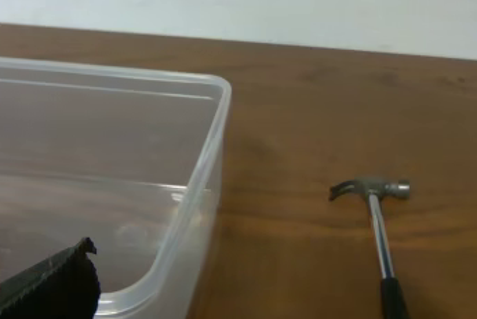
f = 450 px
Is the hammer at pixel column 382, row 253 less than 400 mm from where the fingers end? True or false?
true
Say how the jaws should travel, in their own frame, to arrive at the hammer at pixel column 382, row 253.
right by 53 mm, down by 146 mm and forward by 177 mm
